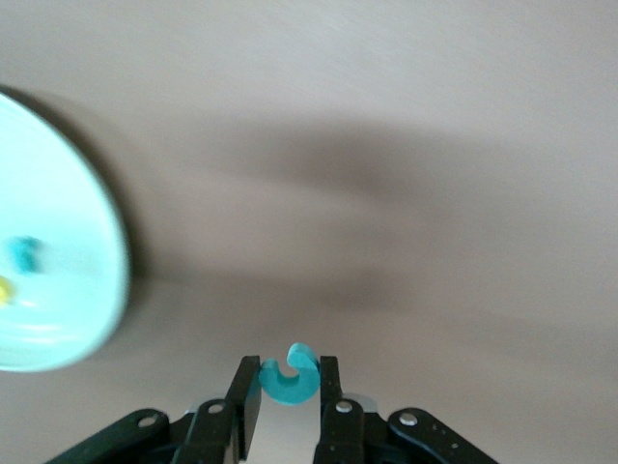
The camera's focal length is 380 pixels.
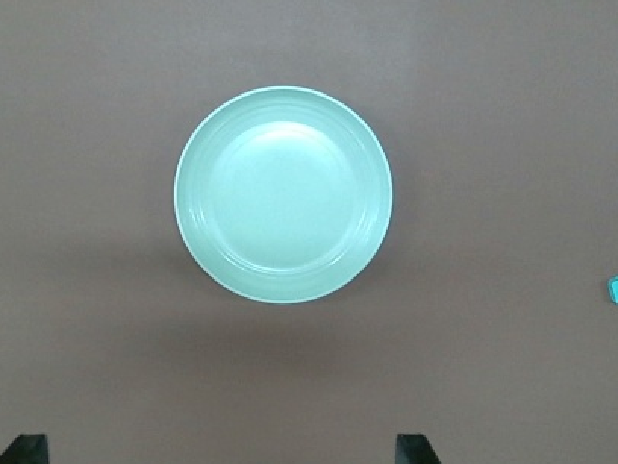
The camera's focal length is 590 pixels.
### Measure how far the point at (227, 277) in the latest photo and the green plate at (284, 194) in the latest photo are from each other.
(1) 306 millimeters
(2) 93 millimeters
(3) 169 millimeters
(2) 93 millimeters

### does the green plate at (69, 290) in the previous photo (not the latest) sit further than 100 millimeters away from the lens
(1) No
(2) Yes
(2) Yes

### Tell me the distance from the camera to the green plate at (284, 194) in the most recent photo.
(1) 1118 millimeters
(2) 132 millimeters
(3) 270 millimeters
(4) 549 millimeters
(4) 549 millimeters

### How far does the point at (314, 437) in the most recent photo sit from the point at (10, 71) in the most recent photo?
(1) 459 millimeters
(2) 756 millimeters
(1) 459 millimeters

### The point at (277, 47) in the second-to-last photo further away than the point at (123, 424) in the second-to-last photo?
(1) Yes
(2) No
(1) Yes

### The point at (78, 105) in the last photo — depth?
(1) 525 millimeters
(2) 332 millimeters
(1) 525 millimeters

